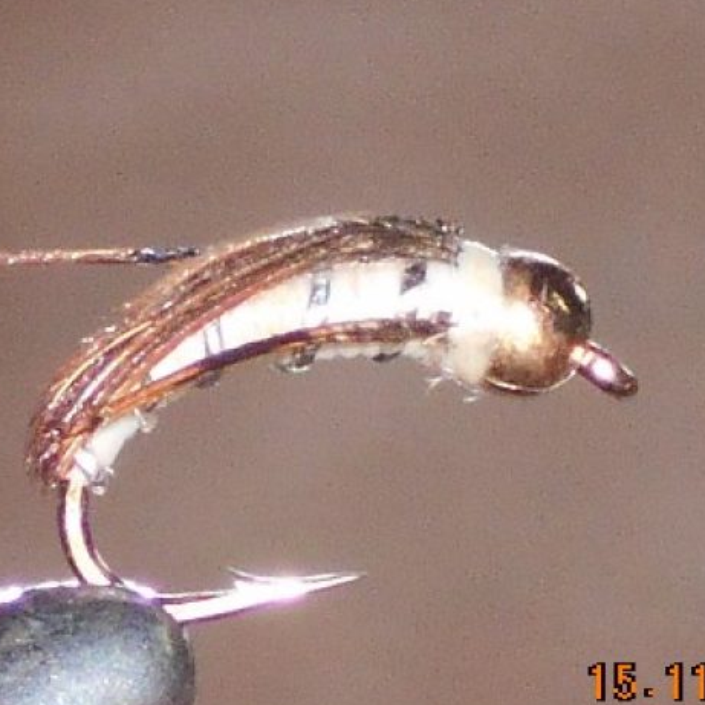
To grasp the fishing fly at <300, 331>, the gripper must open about 0.7 cm.
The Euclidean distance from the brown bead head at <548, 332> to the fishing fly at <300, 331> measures 0.5 cm.
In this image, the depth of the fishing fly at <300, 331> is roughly 4.2 cm.
